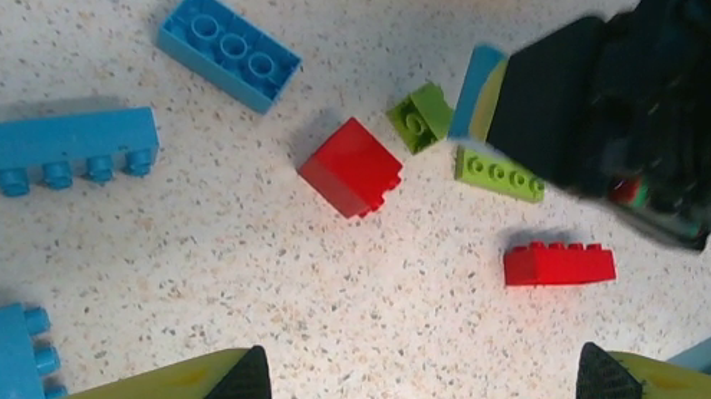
- the red lego at pixel (352, 168) left or right of hand: Left
- the long blue lego at pixel (10, 368) left/right from fingers: Left 15 centimeters
- fingertip plane to the long blue lego at pixel (10, 368): 7 centimeters
